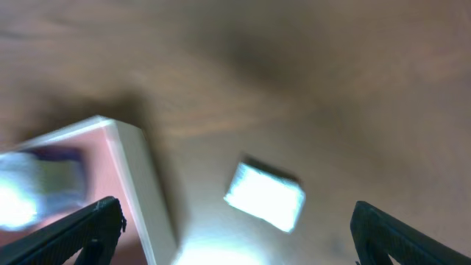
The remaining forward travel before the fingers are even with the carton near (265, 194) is 19.8 cm.
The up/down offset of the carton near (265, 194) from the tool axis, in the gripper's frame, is 15.0 cm down.
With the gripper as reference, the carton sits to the right.
